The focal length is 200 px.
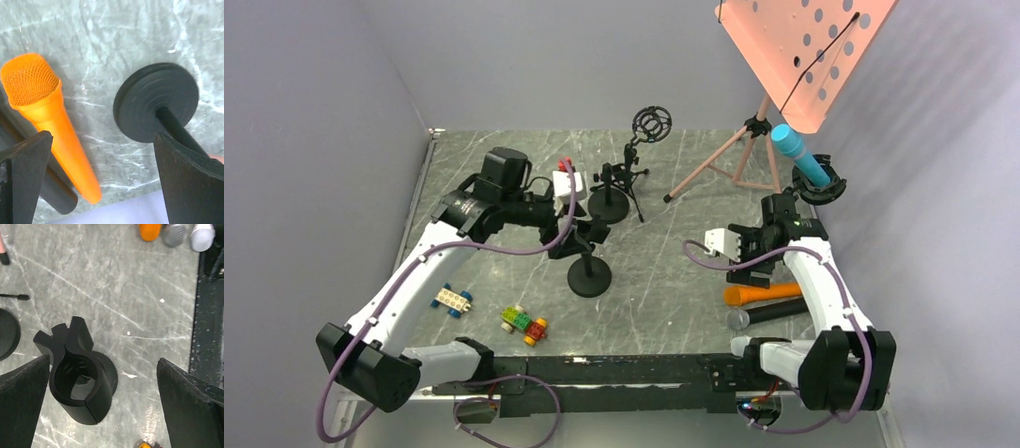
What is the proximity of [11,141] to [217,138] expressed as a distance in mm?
301

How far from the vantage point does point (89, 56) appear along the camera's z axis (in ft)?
0.681

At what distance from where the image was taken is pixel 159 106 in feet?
0.796

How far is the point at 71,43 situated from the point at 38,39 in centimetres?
3.0

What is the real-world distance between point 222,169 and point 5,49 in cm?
19.4

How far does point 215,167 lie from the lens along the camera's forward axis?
0.273 ft

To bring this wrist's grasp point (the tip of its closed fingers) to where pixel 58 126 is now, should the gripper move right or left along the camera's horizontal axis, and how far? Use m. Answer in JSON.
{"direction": "left", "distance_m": 0.045}

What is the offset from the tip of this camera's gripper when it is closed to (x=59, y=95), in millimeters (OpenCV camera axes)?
(-40, -33, 34)

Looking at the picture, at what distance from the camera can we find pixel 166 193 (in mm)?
118

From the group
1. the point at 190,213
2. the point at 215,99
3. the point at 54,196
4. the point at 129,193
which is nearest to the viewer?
the point at 190,213

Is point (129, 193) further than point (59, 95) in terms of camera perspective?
Yes

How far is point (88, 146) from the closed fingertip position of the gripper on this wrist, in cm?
13.0

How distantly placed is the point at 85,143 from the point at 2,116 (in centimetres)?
11.0

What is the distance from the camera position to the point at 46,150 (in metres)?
0.142

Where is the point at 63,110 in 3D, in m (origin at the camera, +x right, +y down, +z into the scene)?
(-0.048, -0.001, 0.201)

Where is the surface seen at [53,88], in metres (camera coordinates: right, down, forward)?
(-0.052, -0.021, 0.181)

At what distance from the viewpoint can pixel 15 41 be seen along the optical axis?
0.183m

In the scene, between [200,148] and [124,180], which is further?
[124,180]

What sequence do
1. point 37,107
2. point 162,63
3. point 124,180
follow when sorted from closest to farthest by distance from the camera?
point 37,107
point 162,63
point 124,180

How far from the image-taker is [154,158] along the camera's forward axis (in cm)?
32.1

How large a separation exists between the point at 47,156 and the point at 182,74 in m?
0.170

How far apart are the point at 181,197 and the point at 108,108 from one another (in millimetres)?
164

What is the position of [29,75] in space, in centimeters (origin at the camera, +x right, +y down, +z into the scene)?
(-7.0, -3.1, 17.0)

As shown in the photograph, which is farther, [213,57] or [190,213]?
[213,57]

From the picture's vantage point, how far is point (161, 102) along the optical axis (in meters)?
0.240

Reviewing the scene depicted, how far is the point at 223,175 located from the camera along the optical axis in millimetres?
71

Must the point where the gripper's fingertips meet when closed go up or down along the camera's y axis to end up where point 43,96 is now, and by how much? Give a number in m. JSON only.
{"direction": "up", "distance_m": 0.032}
